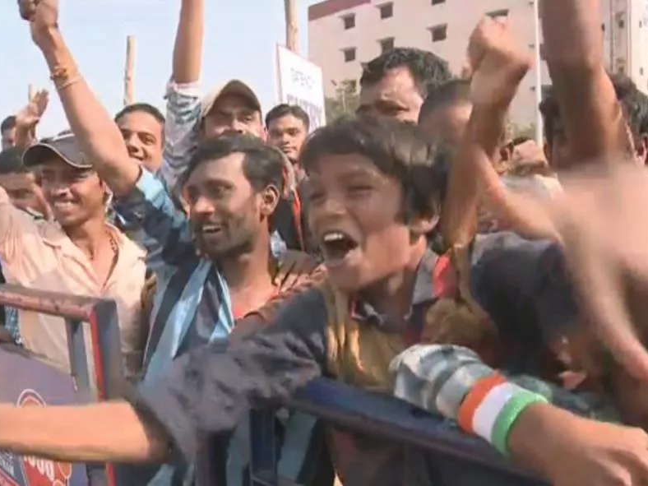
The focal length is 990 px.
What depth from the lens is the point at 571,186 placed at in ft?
3.36

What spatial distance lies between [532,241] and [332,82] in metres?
46.1

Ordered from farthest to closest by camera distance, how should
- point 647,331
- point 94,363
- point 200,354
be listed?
point 94,363 > point 200,354 > point 647,331

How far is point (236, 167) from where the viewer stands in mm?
2703

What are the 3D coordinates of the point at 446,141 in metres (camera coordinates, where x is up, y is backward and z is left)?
(0.23, -2.28, -0.28)

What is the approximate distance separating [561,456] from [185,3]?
95.1 inches

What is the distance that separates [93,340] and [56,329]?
0.63m

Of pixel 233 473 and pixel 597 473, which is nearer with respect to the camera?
pixel 597 473

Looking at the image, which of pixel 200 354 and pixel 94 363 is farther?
pixel 94 363

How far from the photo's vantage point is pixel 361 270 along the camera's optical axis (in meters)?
1.71

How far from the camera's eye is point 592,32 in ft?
4.64

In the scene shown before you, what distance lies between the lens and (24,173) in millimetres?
4882

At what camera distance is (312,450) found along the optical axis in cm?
183

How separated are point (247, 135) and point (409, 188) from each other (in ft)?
3.92

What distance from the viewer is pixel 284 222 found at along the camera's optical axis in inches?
130

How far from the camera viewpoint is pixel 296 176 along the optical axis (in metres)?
3.52

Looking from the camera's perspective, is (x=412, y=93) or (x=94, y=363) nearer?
(x=94, y=363)

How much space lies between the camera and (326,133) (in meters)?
1.84

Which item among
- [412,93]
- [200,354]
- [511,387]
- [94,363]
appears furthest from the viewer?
[412,93]

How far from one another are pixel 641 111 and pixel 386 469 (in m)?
1.12

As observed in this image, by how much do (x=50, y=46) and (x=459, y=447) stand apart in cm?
206

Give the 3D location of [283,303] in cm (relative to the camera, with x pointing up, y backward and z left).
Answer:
(-12, -196, 8)

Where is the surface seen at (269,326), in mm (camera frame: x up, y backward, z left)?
(-150, -1766, 98)
